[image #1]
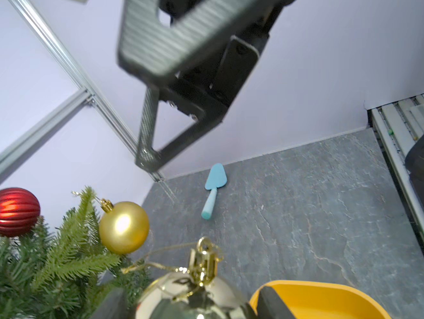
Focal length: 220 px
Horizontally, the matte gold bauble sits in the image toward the left.
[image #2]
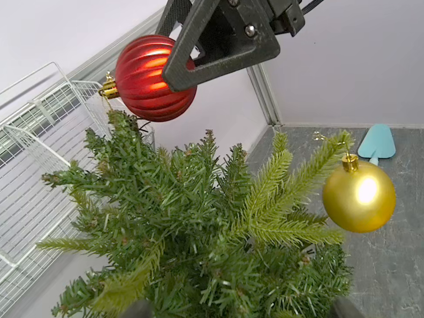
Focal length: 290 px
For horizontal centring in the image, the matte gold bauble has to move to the left.
